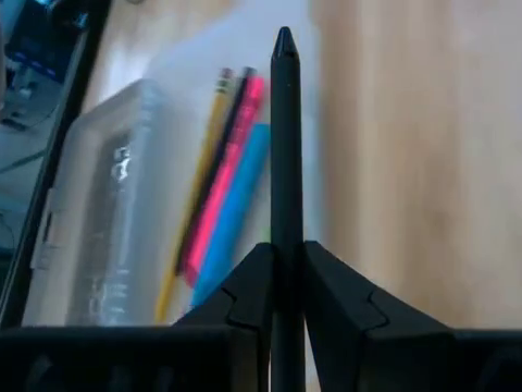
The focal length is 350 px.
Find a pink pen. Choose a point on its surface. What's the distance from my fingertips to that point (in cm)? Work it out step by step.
Where the fingertips would meet: at (290, 261), depth ≈ 11.0 cm
Pink pen: at (251, 102), depth ≈ 22.3 cm
Forward = object depth - fingertip depth = 22.3 - 11.0 = 11.3 cm
Right of the fingertips ≈ -1.4 cm
Down from the fingertips ≈ -8.0 cm
Straight-line distance = sqrt(forward^2 + right^2 + down^2) = sqrt(11.3^2 + (-1.4)^2 + (-8.0)^2) = 13.9 cm
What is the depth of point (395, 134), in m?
0.172
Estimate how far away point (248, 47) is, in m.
0.246
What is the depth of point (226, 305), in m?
0.067
